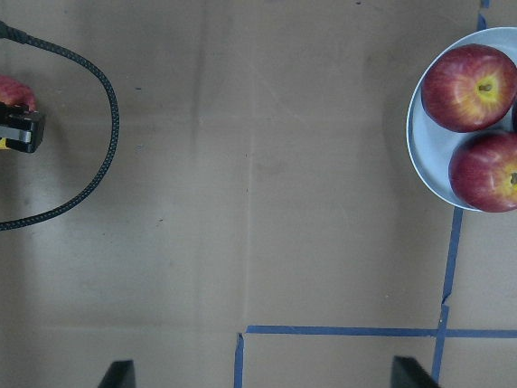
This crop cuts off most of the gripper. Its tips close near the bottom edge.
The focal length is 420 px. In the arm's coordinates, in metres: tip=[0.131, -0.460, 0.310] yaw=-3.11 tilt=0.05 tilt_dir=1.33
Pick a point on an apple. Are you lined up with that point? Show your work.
Apple: pixel (469, 86)
Going straight down, the gripper lands at: (245, 229)
Gap right in the picture ≈ 0.198 m
Gap up in the picture ≈ 0.140 m
Picture right, in the arm's axes = (cos(yaw), sin(yaw)) = (cos(-3.11), sin(-3.11)) = (-1.000, -0.032)
Picture up, in the arm's axes = (-sin(yaw), cos(yaw)) = (0.032, -1.000)
Move = gap right * picture right + gap up * picture up = 0.198 * (-1.000, -0.032) + 0.140 * (0.032, -1.000) = (-0.194, -0.146) m
Target = tip + move = (0.131, -0.460) + (-0.194, -0.146) = (-0.063, -0.606) m
Length of the move = sqrt((-0.194)^2 + (-0.146)^2) = 0.243 m
Lined up (within 0.02 m)? 0.243 >= 0.02, so no
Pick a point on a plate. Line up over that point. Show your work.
Plate: pixel (431, 142)
Going straight down, the gripper lands at: (245, 229)
Gap right in the picture ≈ 0.196 m
Gap up in the picture ≈ 0.093 m
Picture right, in the arm's axes = (cos(yaw), sin(yaw)) = (cos(-3.11), sin(-3.11)) = (-1.000, -0.032)
Picture up, in the arm's axes = (-sin(yaw), cos(yaw)) = (0.032, -1.000)
Move = gap right * picture right + gap up * picture up = 0.196 * (-1.000, -0.032) + 0.093 * (0.032, -1.000) = (-0.193, -0.099) m
Target = tip + move = (0.131, -0.460) + (-0.193, -0.099) = (-0.062, -0.559) m
Length of the move = sqrt((-0.193)^2 + (-0.099)^2) = 0.217 m
Already lined up (within 0.02 m)? 0.217 >= 0.02, so no
